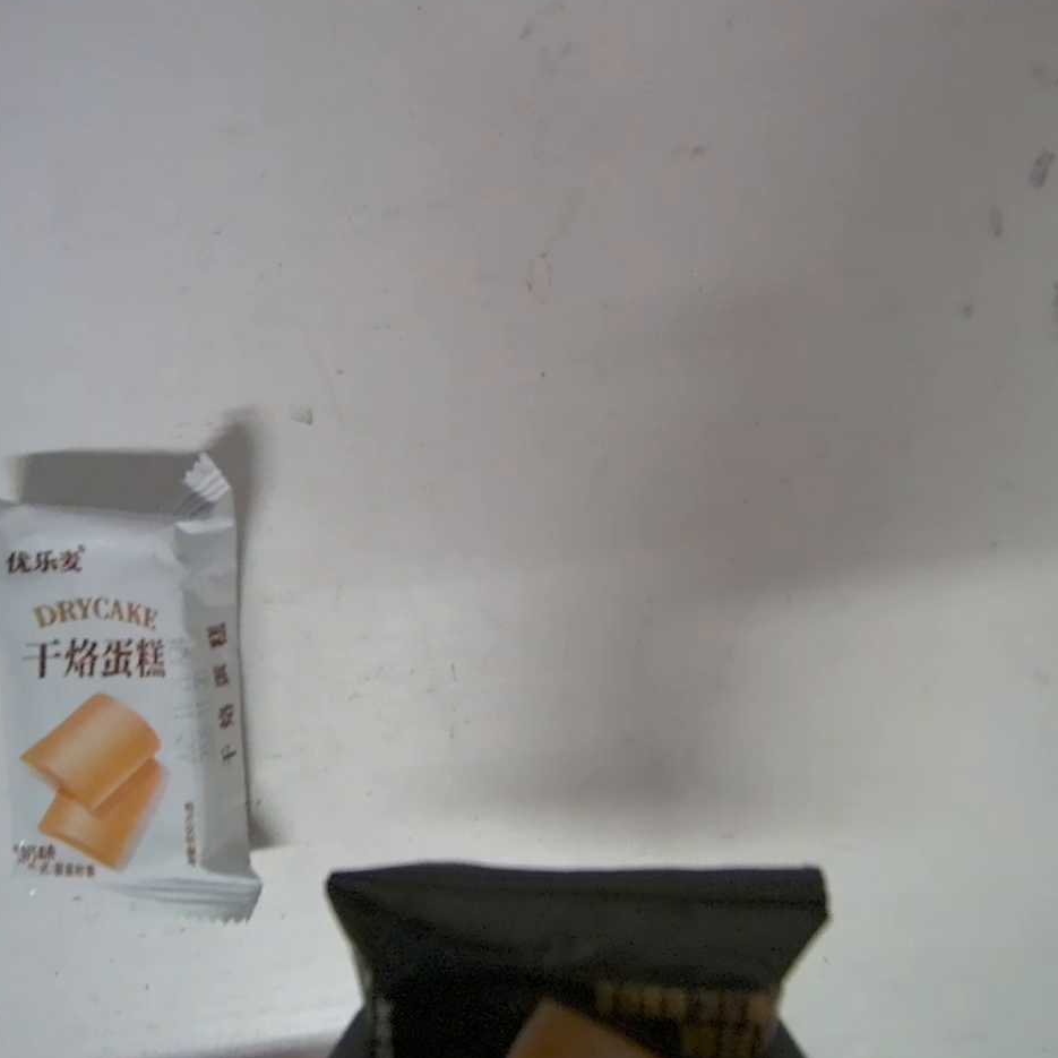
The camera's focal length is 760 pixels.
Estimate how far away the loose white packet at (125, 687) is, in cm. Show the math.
True size: about 4.7 cm
Opposite edges: (1, 695), (241, 680)
Apparent size = sqrt((241 - 1)^2 + (695 - 680)^2) = 240 px
Distance = focal length * true size / apparent size = 760 * 4.7 / 240 = 14.9 cm
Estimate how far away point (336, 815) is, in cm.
16.5
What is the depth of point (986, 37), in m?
0.141
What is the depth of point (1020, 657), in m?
0.150
